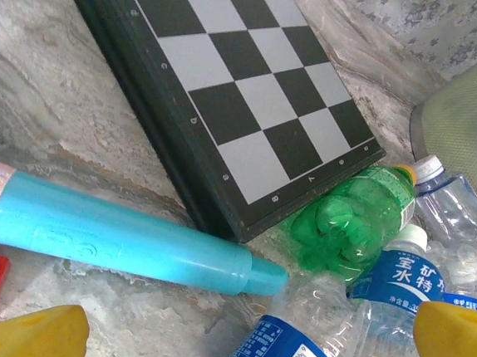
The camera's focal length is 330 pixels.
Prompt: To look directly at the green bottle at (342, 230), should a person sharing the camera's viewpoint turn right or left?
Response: right

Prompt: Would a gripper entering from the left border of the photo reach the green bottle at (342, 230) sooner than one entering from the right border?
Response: no

